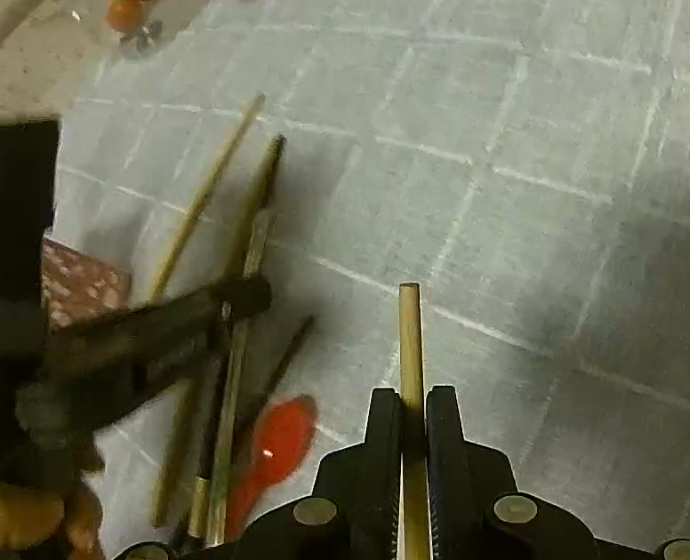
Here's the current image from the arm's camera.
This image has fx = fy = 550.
From the camera's viewpoint, is point (x=605, y=456) closer in than point (x=44, y=408)? Yes or no?
Answer:
no
Estimate how far point (x=39, y=246) lies from point (x=605, y=456) in the physical scene.
Answer:
roughly 20.7 cm
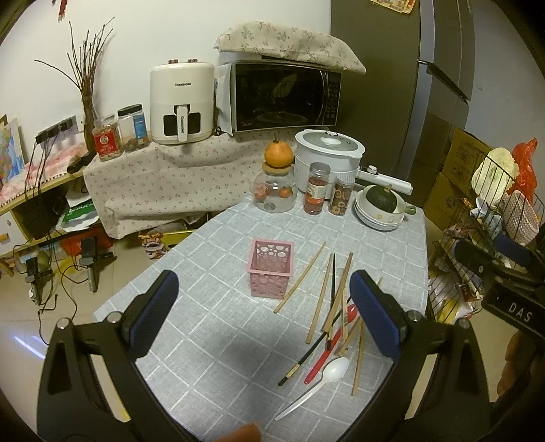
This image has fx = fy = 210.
From the camera's viewpoint, is point (x=187, y=352) closer in than point (x=414, y=342)? Yes or no?
Answer:
no
Estimate how far point (x=205, y=371) lies from point (x=267, y=212) in the physical scene.
Answer:
roughly 44.3 cm
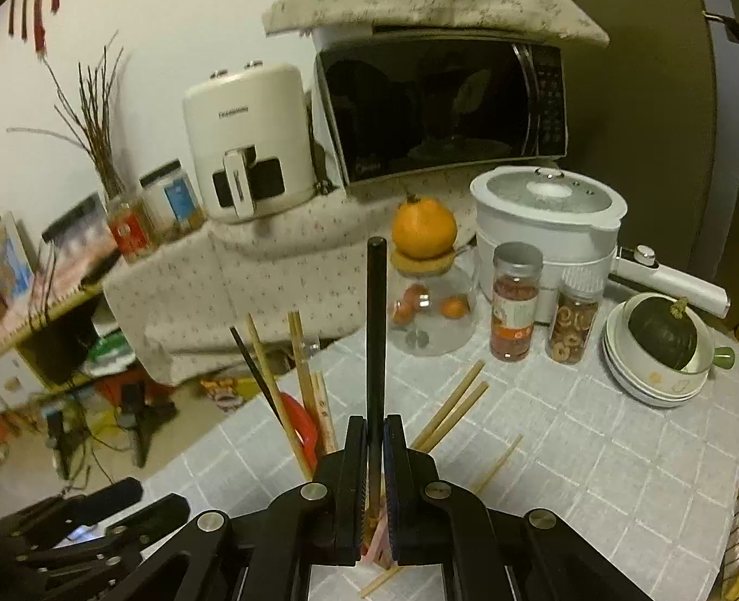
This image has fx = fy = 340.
Estimate how far point (x=316, y=146) lies from point (x=302, y=310) in the physical scene.
Answer:
roughly 32.5 cm
